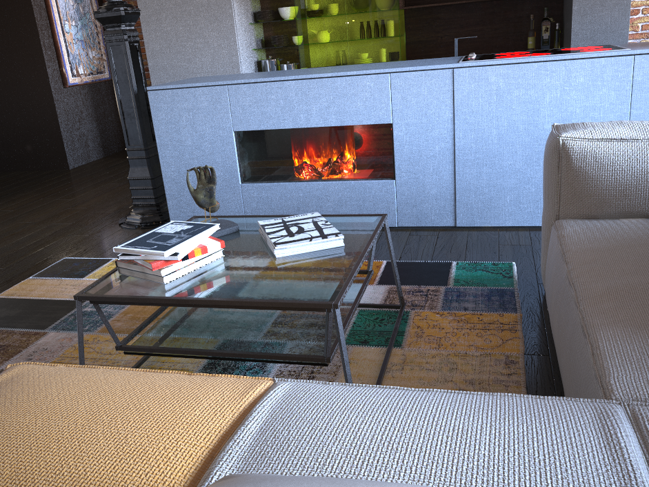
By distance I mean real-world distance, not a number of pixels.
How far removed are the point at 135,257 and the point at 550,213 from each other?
1.41 m

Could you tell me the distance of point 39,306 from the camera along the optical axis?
2697 millimetres

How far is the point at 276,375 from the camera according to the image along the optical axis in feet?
6.47

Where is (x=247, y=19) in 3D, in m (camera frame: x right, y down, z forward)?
(-0.72, -2.11, 5.76)

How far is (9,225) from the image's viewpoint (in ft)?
13.5

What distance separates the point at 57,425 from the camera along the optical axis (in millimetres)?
1098

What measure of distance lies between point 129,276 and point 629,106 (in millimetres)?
2346

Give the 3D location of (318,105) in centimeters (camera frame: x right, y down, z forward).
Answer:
(-3, -72, 320)

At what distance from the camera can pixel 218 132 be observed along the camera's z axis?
3386 millimetres

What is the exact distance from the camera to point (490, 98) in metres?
2.97

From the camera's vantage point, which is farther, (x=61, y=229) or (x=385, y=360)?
(x=61, y=229)

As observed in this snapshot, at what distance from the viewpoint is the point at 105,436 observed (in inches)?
41.5

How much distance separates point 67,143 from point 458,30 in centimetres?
389

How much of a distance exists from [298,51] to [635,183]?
14.1 feet

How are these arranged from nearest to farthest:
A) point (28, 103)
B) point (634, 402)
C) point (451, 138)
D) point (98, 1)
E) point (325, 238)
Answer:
point (634, 402)
point (325, 238)
point (451, 138)
point (28, 103)
point (98, 1)

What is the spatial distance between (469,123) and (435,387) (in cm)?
162

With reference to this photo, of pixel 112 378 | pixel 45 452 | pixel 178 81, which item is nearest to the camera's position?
pixel 45 452

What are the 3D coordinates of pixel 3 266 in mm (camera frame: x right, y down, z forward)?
(-1737, 125, 3301)

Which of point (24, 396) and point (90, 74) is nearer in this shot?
point (24, 396)

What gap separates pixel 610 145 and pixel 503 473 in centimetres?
146

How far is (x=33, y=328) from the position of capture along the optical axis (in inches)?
98.0

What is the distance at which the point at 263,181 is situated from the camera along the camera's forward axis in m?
3.44
